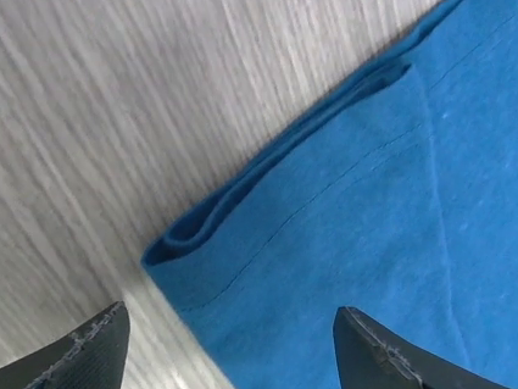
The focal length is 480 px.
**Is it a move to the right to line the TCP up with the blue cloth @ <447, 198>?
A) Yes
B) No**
A

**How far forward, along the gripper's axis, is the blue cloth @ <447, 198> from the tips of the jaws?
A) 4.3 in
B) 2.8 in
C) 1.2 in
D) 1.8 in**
B

